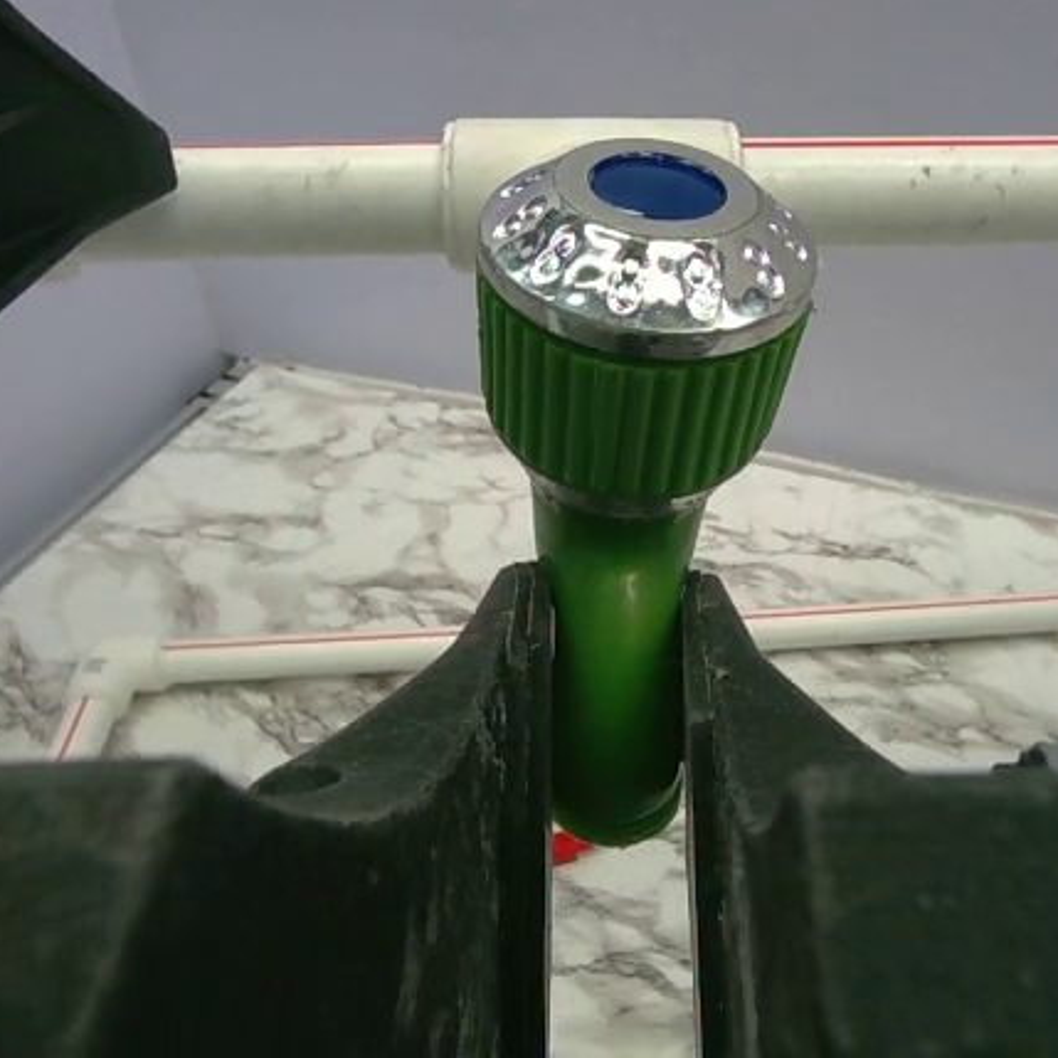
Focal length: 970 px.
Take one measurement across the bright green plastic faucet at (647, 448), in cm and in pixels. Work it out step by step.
True span ≈ 8.9 cm
Opposite edges: (647, 141), (647, 837)
Span in pixels = 837 - 141 = 696 px
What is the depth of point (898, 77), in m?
0.576
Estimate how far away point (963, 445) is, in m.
0.722
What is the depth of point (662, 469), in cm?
10.9
